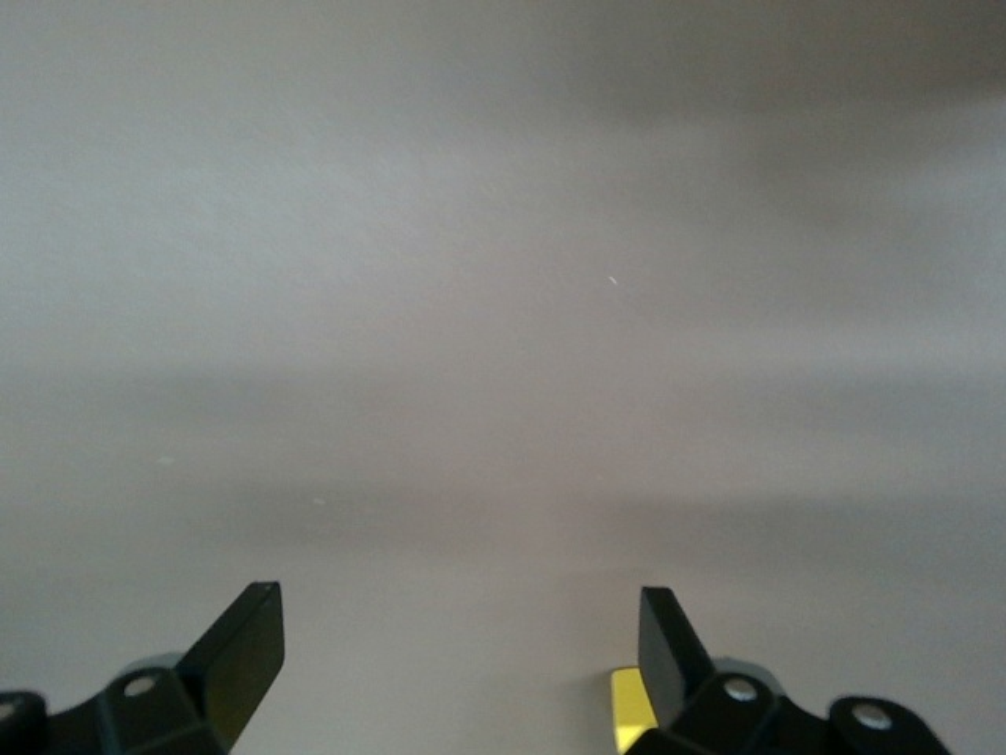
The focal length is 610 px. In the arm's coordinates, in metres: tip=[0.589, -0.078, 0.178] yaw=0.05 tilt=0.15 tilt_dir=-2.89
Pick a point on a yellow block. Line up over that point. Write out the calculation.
Yellow block: pixel (631, 703)
Spot straight below the gripper: (530, 442)
Offset right in the image ≈ 0.055 m
Offset up in the image ≈ -0.136 m
Image right, in the arm's axes = (cos(yaw), sin(yaw)) = (cos(0.05), sin(0.05)) = (0.999, 0.050)
Image up, in the arm's axes = (-sin(yaw), cos(yaw)) = (-0.050, 0.999)
Move = offset right × image right + offset up × image up = 0.055 × (0.999, 0.050) + (-0.136) × (-0.050, 0.999) = (0.062, -0.133) m
New position = tip + move = (0.589, -0.078) + (0.062, -0.133) = (0.651, -0.211) m
Distance to move = √(0.062² + (-0.133)²) = 0.147 m
Lined up already (within 0.02 m)? 0.147 ≥ 0.02, so no
